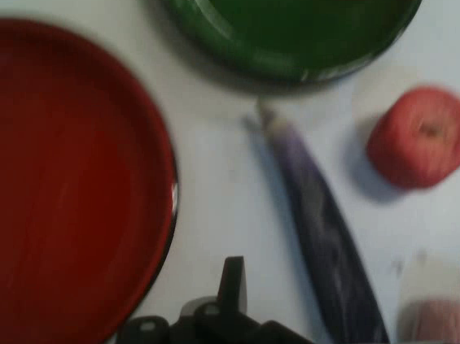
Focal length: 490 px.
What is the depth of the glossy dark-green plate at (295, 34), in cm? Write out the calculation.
Physical size ≈ 16.4 cm
Opposite edges: (188, 34), (400, 34)
Size in pixels = 400 - 188 = 212 px
Depth = focal length · physical size / size in pixels = 490 · 16.4 / 212 = 37.9 cm
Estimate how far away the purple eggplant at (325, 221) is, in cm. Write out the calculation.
Physical size ≈ 3.5 cm
Opposite edges: (297, 232), (342, 216)
Size in pixels = √((342 - 297)² + (232 - 216)²) = 48 px
Depth = focal length · physical size / size in pixels = 490 · 3.5 / 48 = 35.7 cm
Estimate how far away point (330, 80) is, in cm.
38.6
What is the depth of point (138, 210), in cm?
36.1
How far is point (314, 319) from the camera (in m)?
0.370
